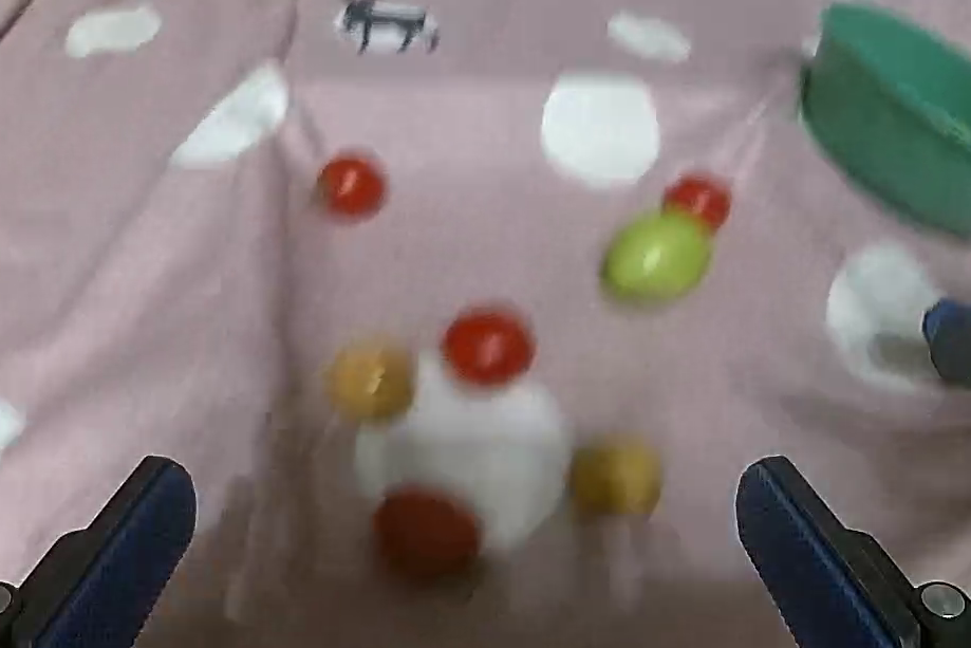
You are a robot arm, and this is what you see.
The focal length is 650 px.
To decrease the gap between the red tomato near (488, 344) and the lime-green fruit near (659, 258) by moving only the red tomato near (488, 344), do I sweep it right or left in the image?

right

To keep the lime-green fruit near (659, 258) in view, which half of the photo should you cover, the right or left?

left

